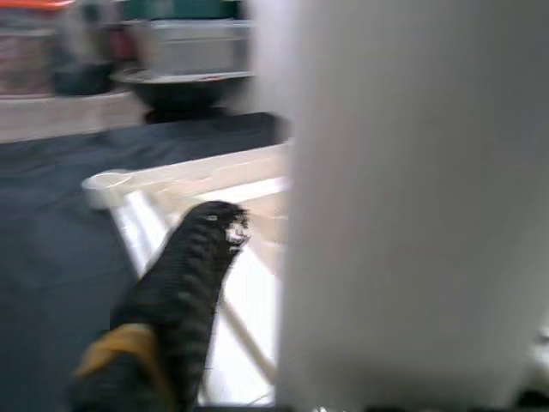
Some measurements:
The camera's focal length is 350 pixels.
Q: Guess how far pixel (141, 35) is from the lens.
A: The image puts pixel (141, 35) at a depth of 38.8 in.
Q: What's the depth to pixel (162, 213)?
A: Relative to the camera, pixel (162, 213) sits at a depth of 16.9 in.
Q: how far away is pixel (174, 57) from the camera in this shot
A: Pixel (174, 57) is at a depth of 34.7 in.
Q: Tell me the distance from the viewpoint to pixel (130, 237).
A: The camera sees pixel (130, 237) at a depth of 15.8 in.
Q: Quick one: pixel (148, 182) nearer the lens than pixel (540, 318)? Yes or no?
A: No
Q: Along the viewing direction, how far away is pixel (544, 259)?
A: Pixel (544, 259) appears at a camera distance of 2.4 in.
